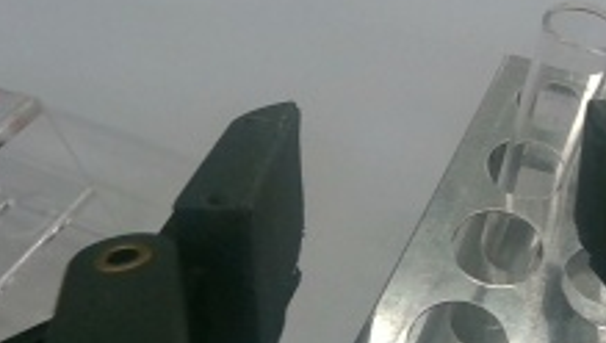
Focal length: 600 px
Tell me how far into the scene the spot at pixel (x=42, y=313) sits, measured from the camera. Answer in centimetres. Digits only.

20.9

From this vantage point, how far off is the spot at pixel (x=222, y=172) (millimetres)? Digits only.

86

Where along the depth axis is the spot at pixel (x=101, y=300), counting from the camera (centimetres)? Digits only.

6.9

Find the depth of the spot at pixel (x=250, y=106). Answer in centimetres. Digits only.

27.0

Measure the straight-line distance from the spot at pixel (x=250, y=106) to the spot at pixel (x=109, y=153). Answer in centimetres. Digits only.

6.0

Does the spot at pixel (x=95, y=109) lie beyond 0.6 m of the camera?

no

